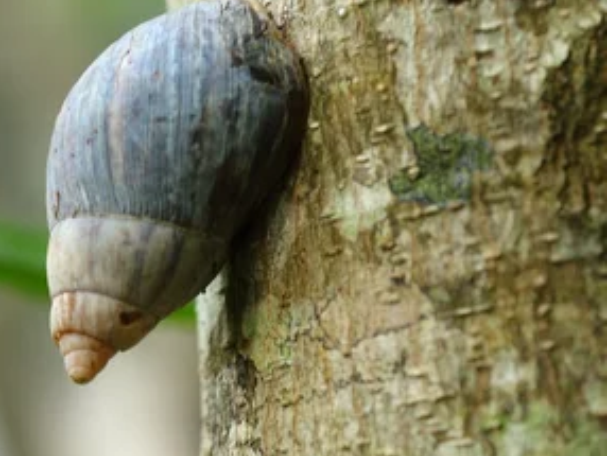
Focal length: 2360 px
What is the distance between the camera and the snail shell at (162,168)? 30.6 cm
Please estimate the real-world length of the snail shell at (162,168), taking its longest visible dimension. 5.3 cm
